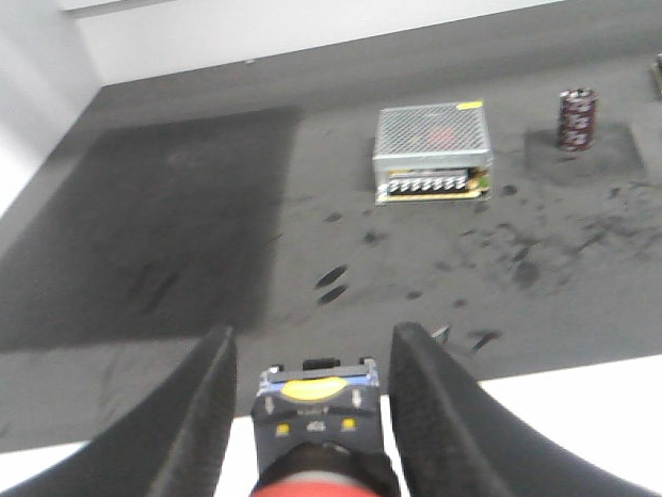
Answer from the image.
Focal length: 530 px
Find out if the spot at (349, 103) is farther than 30 centimetres from the camera
Write 1 for yes and 0 for no. Answer: 1
how far away is the spot at (333, 190) from the spot at (655, 347)
Use cm. Tell me briefly. Answer: 29.3 centimetres or so.
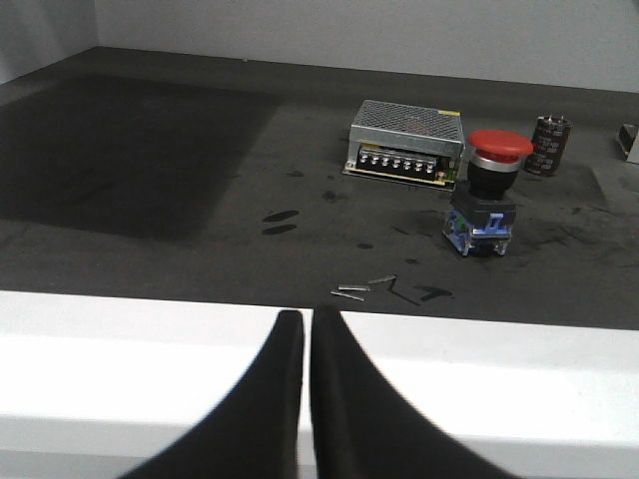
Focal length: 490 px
Find out if the spot at (526, 52) is farther than 200 centimetres from the camera
Write 1 for yes and 0 for no. Answer: 0
how far away is the spot at (238, 126) from the spot at (628, 100)
Use cm. Tell me briefly. Answer: 71.4 centimetres or so.
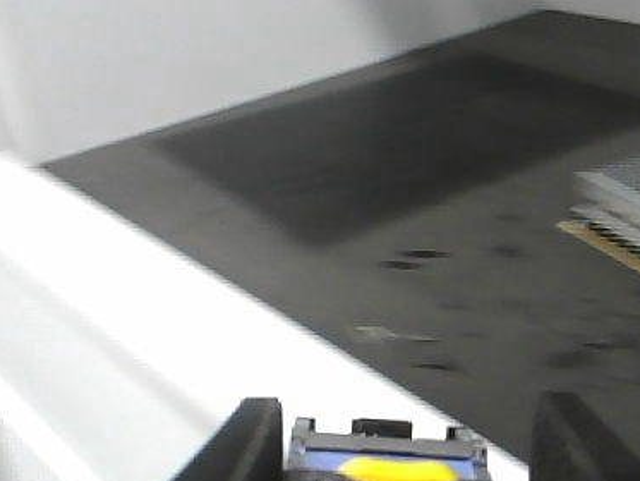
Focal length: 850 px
Find out if the spot at (313, 447) is farther than 20 centimetres from the camera
Write 1 for yes and 0 for no. Answer: 0
how far away is the spot at (50, 2) from the spot at (472, 437)
Use cm. Tell me briefly. Answer: 68.3 centimetres or so.
